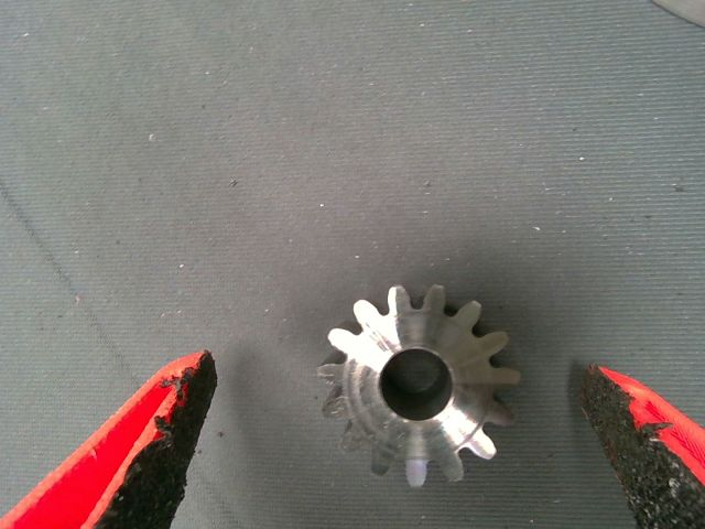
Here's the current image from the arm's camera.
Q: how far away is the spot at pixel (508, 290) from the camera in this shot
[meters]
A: 0.110 m
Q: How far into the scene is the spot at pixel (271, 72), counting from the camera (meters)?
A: 0.118 m
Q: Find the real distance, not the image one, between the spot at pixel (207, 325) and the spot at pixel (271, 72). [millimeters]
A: 72 mm
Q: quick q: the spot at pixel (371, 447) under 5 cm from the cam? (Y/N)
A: N
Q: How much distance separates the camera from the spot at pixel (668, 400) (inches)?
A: 4.2 in
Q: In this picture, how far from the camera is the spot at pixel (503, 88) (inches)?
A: 4.4 in
